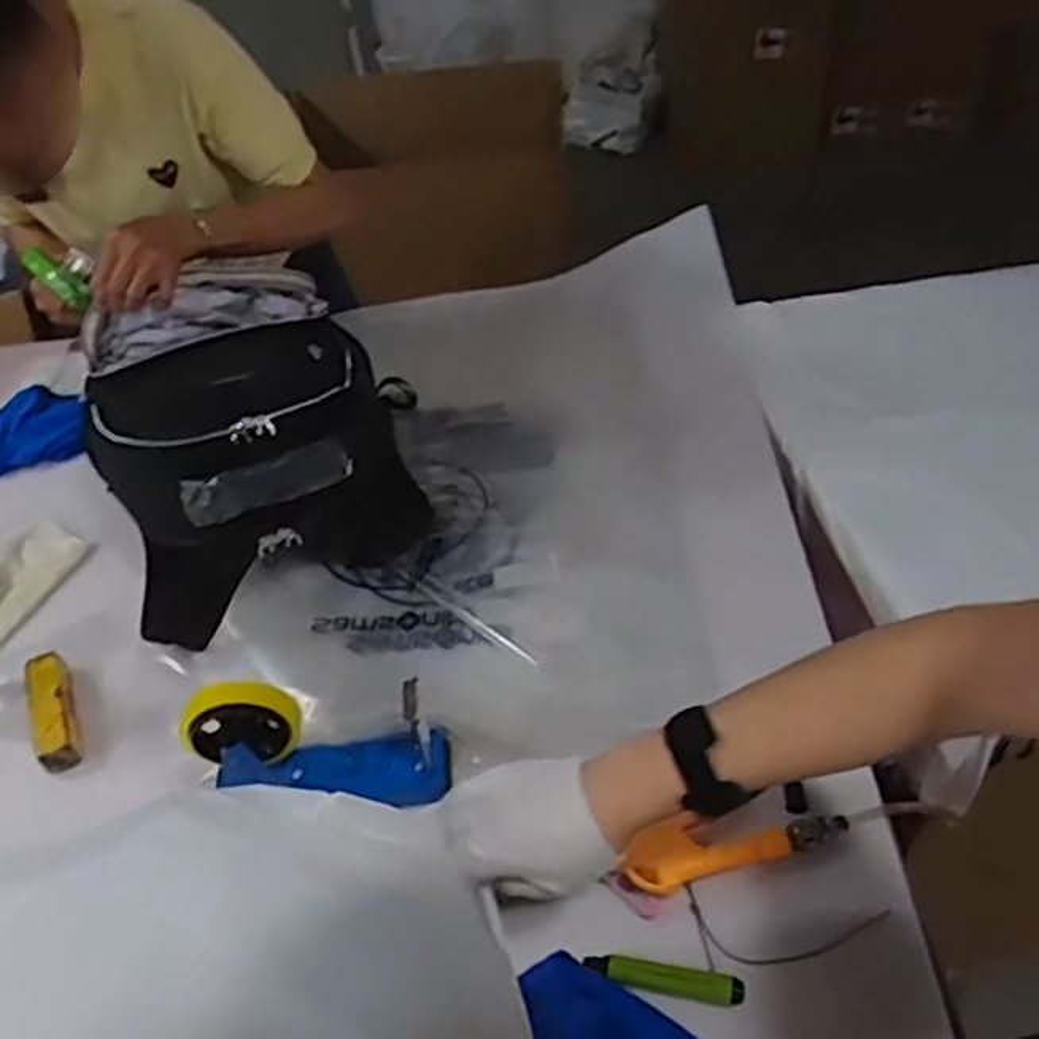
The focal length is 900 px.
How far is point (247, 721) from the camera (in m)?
0.719
